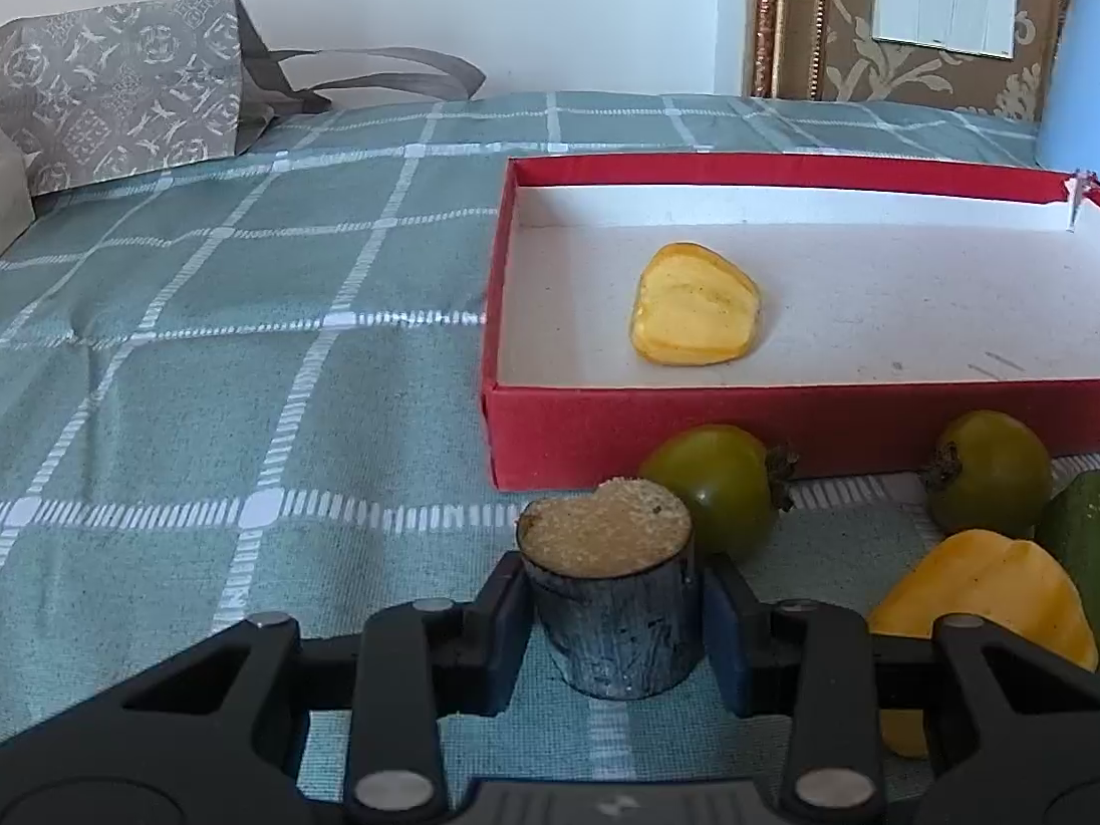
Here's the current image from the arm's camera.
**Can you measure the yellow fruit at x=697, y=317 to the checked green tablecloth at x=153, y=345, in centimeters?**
21.4 centimeters

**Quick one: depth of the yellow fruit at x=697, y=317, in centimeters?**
24.0 centimeters

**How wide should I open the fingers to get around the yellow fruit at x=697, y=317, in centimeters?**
4.4 centimeters

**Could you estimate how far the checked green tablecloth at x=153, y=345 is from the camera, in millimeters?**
262 millimeters

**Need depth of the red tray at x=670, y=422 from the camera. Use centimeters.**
18.8 centimeters

